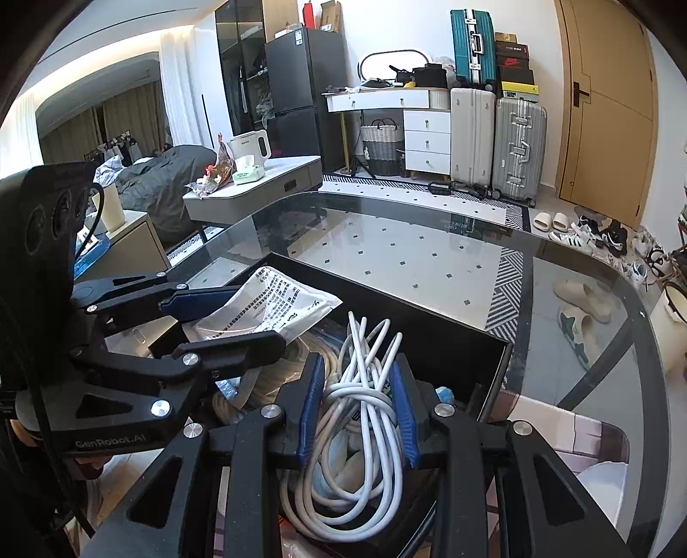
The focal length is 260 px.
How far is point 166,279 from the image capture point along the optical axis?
145 millimetres

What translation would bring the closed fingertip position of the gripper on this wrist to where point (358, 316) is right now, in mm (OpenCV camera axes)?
(0, -24, 37)

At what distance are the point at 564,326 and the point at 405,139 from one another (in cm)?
187.9

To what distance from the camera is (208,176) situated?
1.101 meters

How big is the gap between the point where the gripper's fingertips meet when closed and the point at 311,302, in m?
0.045

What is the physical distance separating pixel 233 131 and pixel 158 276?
3182 millimetres

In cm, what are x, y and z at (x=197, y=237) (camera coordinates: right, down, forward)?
(-107.3, -40.8, 151.6)

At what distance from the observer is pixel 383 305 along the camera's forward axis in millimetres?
151

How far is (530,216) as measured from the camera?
134.2cm

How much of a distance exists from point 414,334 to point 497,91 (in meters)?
1.895

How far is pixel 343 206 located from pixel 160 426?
455 millimetres

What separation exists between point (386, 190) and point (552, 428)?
1.801 meters

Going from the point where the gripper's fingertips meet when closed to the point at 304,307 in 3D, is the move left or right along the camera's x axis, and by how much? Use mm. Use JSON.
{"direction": "left", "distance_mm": 30}

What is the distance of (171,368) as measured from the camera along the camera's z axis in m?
0.082

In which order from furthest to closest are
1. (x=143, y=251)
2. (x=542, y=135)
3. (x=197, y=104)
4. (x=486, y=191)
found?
1. (x=197, y=104)
2. (x=486, y=191)
3. (x=542, y=135)
4. (x=143, y=251)

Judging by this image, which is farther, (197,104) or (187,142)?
(187,142)

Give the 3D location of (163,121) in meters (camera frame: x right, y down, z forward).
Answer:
(-3.309, -3.013, 2.808)

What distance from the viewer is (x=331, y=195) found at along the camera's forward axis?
510mm

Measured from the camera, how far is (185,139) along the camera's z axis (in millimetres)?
2450

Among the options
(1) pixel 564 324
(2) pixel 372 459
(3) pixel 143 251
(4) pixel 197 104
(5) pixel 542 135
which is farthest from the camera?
(4) pixel 197 104

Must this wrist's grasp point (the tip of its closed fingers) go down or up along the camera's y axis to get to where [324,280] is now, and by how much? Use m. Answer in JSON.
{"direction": "up", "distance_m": 0.048}

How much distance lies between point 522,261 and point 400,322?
0.269 meters

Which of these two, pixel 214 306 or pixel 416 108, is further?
pixel 416 108

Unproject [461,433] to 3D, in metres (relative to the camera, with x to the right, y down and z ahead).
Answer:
(0.032, 0.041, 0.068)

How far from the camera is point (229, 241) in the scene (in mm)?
399

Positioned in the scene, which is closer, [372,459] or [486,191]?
[372,459]

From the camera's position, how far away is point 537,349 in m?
0.202
